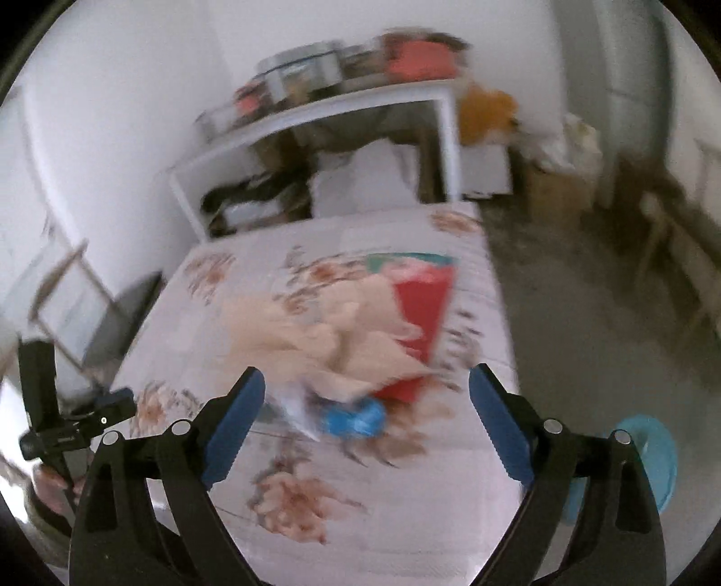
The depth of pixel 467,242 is three hundred ninety-nine millimetres.
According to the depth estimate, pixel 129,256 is one thousand one hundred thirty-one millimetres from the camera.
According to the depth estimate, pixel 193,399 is two hundred eighty-four millimetres from the camera.
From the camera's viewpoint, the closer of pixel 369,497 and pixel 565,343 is pixel 369,497.
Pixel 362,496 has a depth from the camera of one hundred eighty millimetres.
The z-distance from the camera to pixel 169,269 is one thousand four hundred twenty-seven millimetres.
